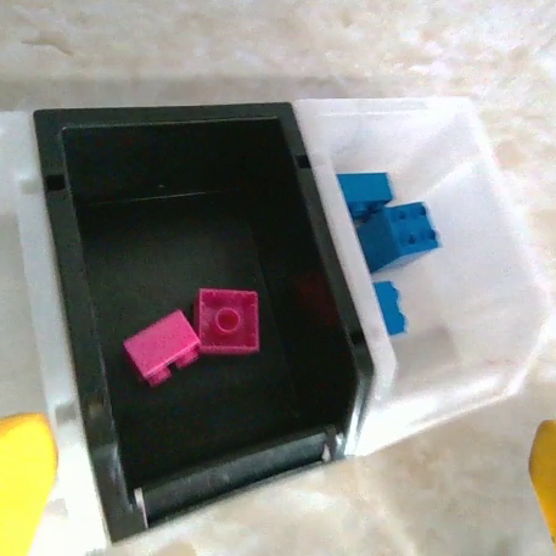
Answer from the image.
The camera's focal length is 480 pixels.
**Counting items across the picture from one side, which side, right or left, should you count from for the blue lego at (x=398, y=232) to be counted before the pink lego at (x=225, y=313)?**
right

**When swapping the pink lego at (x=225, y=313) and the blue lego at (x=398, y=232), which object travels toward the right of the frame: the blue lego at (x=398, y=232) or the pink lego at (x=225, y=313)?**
the pink lego

